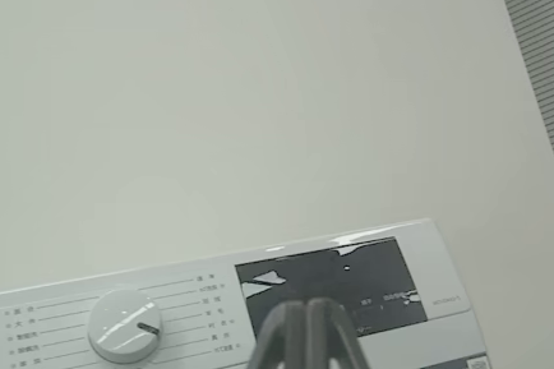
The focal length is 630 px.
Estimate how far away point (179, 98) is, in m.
1.157
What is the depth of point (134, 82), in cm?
114.4
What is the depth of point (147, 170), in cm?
109.2
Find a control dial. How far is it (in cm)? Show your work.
Location: (123, 327)
Opposite edges: (86, 327), (161, 327)
Apparent size = 161 - 86 = 75 px
Actual size ≈ 5.6 cm
Depth = focal length × actual size / apparent size = 630 × 5.6 / 75 = 47.0 cm
